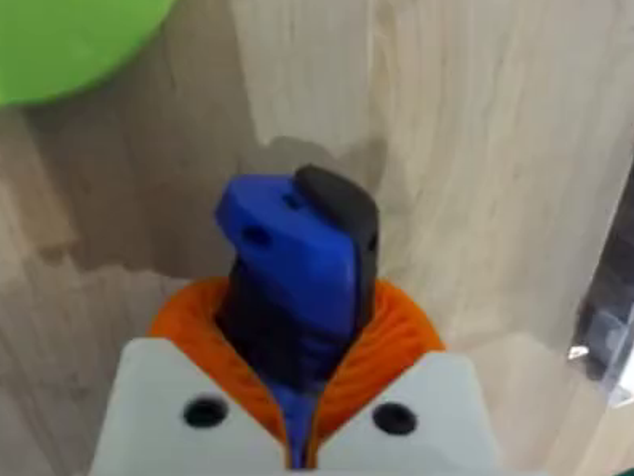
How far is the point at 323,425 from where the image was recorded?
143mm

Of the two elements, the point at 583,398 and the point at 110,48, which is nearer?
the point at 110,48

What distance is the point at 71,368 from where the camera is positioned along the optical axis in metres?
0.214

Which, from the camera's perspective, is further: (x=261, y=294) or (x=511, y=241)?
(x=511, y=241)

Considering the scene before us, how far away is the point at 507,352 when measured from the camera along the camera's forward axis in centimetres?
31.6

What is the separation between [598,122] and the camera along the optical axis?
236mm

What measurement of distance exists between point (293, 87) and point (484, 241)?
0.120 m

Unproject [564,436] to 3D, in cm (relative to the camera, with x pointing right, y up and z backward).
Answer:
(16.9, -13.7, -41.0)

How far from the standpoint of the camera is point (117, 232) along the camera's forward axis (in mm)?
186

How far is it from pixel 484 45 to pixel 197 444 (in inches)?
5.95

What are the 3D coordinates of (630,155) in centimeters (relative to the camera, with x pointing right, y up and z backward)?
(13.1, 3.5, -25.5)

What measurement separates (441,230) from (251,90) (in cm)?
10.5

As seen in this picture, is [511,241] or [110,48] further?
[511,241]

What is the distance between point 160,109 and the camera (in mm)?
167

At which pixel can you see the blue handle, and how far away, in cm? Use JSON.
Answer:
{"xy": [297, 273], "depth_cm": 16.1}

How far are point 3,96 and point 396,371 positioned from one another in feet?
0.389

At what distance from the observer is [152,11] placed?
13.3cm

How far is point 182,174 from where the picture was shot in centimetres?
18.3
